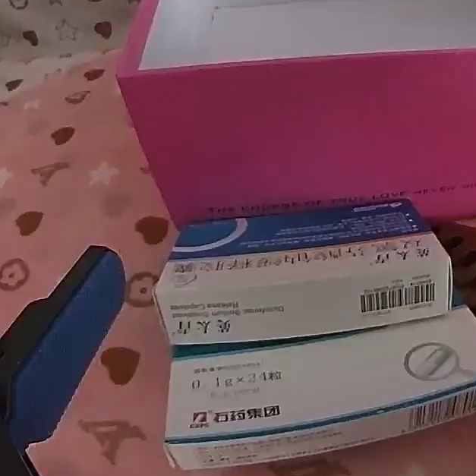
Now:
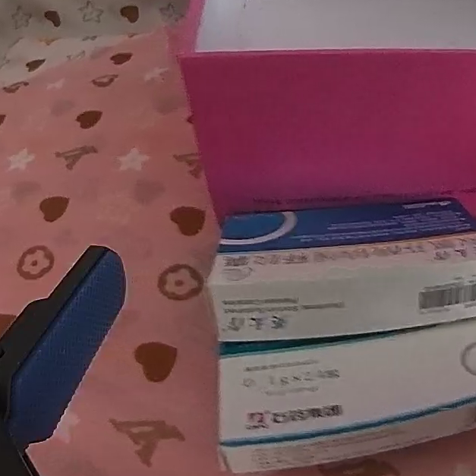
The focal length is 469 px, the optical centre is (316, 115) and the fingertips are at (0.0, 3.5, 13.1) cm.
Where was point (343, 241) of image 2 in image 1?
[287, 246]
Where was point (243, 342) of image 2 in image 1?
[191, 345]
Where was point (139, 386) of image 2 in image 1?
[105, 388]
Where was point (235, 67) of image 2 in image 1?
[181, 82]
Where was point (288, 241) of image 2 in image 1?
[235, 248]
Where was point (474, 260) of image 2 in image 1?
[416, 262]
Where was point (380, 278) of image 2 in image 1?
[321, 281]
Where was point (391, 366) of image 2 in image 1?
[335, 372]
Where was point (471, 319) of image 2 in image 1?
[416, 321]
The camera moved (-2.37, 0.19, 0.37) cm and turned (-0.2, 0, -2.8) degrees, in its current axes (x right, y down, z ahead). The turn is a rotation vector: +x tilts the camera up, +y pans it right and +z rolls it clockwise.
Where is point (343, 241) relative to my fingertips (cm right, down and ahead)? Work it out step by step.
Match in image 1: (287, 246)
Lens distortion: small
Without the rotation = (287, 246) rotated by (0.2, 0, 2.8) degrees = (281, 243)
Shift in x = 281 - 343 = -62 px
Pixels from centre = 281 - 316 = -35 px
Depth = (focal length · move right - pixels from centre · move ahead) / shift = (469 · (-2.37) - (-35) · 0.37) / (-62) = (-1111.53 - (-12.95)) / (-62) = -1098.58 / (-62) = 17.7 cm
Right of the camera = (x - centre x) · depth / focal length = (343 - 316) · 17.7 / 469 = 1.0 cm
Down from the camera = (y - centre y) · depth / focal length = (241 - 115) · 17.7 / 469 = 4.8 cm
Offset = (right, down, depth) - fingertips = (1.0, 4.8, 17.7) - (0.0, 3.5, 13.1) = (1.0, 1.3, 4.6) cm
If I closed now, would that point be between the fingertips? no
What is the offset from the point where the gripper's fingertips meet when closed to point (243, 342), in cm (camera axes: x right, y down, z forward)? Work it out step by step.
Match in image 1: (191, 345)
Lens distortion: too large to triangulate
Depth ≈ 15.6 cm
Right of the camera ≈ -2.7 cm
Down from the camera ≈ 8.3 cm
Offset = (right, down, depth) - fingertips = (-2.7, 8.3, 15.6) - (0.0, 3.5, 13.1) = (-2.7, 4.8, 2.5) cm
If I closed now, would that point be between the fingertips? no
